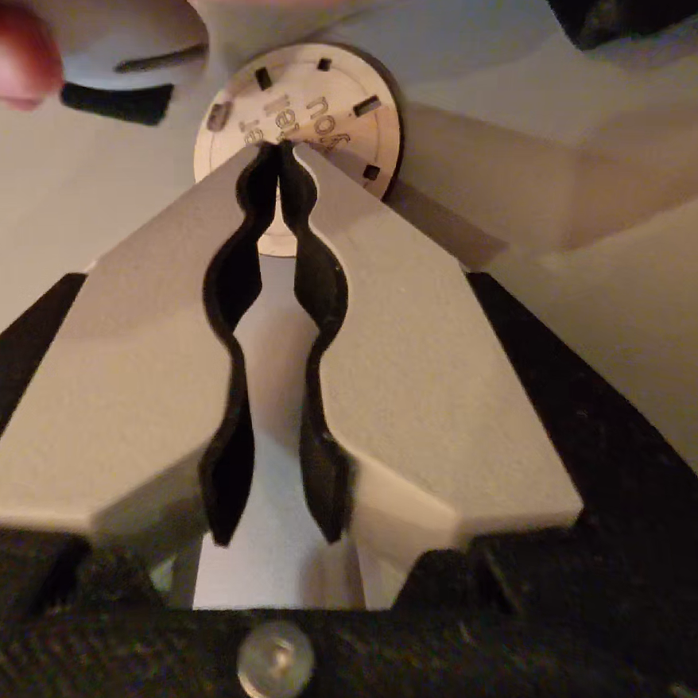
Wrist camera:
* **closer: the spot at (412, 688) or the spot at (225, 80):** The spot at (412, 688).
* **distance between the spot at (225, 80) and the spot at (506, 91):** 7 centimeters.
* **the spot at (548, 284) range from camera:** 13 centimeters.
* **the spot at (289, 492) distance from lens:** 15 centimeters.
